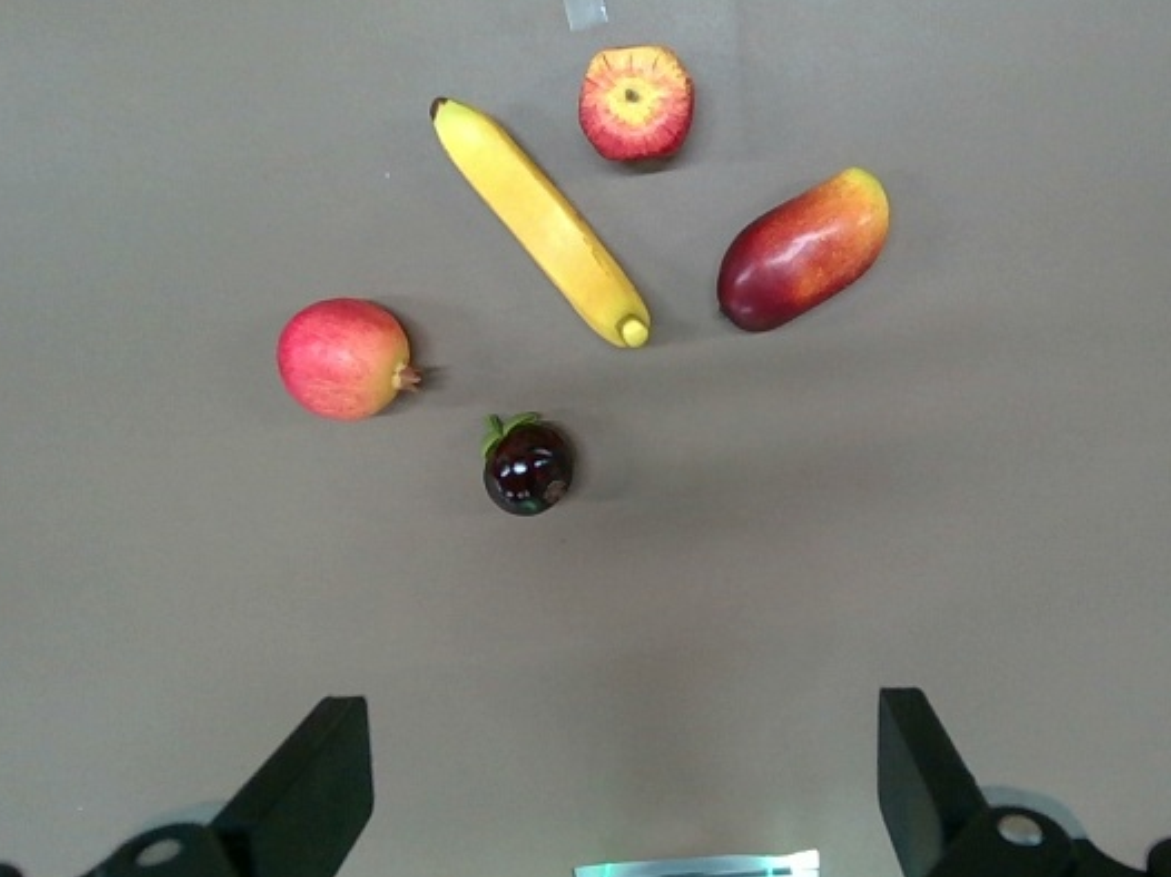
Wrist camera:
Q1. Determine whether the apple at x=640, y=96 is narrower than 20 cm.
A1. Yes

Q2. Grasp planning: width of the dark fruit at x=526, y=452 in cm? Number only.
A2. 5.5

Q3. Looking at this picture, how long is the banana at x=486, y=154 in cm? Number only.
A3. 19.0

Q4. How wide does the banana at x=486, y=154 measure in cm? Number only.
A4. 3.8

